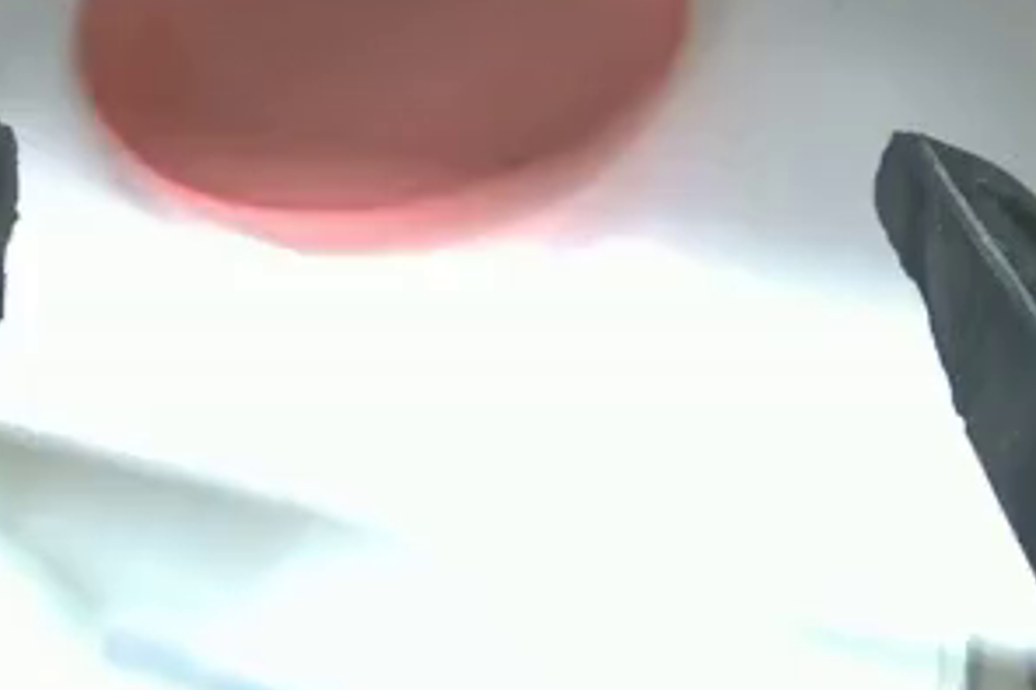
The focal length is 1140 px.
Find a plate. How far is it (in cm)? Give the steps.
Pixel: (386, 19)
Opposite edges: (75, 36), (684, 36)
Size in pixels = 684 - 75 = 609 px
True size ≈ 18.9 cm
Distance = focal length * true size / size in pixels = 1140 * 18.9 / 609 = 35.4 cm
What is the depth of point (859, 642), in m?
0.25
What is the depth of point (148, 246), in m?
0.33
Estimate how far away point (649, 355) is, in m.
0.30
